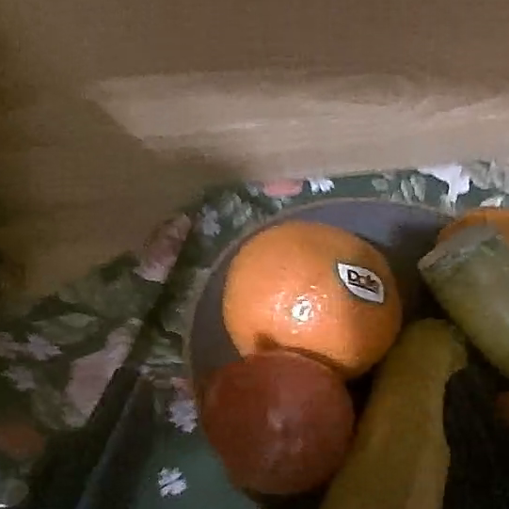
At a 0.11 m opening, is the orange-red fruit at (277, 415) narrow enough for the gripper fingers? Answer yes or no.
Yes
In the picture, is the sticker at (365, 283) further left or further right than the orange-red fruit at (277, 415)?
Right
To be placed on the orange-red fruit at (277, 415), does the sticker have to go down or up in the frame?
Down
